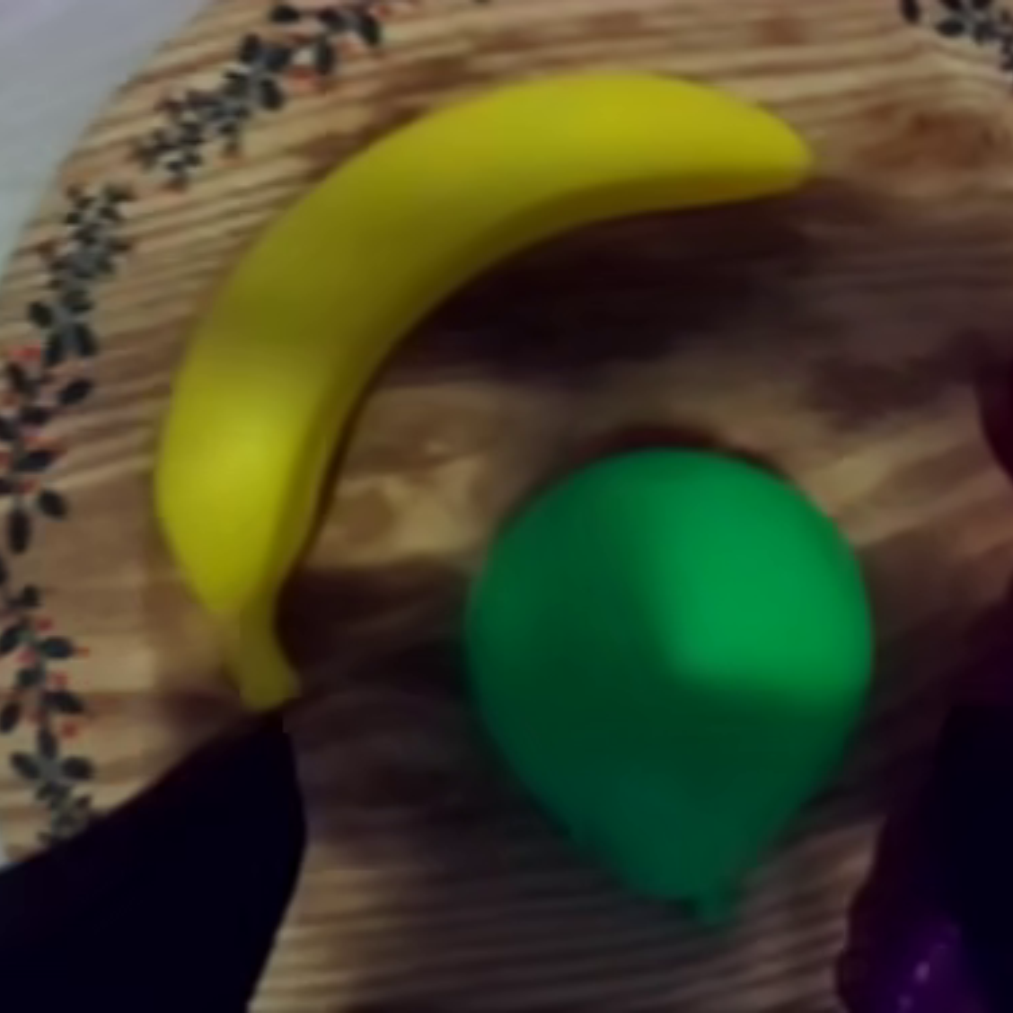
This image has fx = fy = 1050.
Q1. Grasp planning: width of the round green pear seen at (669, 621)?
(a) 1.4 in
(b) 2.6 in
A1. b

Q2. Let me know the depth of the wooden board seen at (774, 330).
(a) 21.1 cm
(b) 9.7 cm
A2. a

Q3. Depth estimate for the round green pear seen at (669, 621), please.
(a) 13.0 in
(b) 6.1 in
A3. b

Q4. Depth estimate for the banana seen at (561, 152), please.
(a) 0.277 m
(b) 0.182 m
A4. b

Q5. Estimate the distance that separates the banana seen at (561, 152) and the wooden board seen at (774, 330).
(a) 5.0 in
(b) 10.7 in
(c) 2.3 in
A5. c

